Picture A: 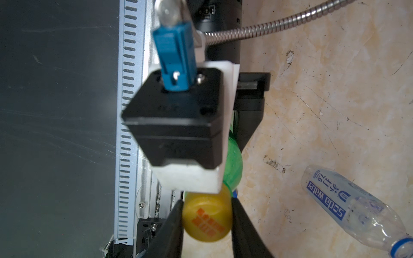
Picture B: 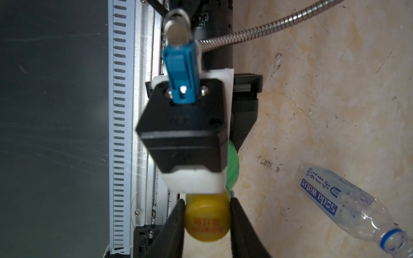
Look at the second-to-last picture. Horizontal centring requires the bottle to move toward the left.
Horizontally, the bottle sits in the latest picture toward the right.
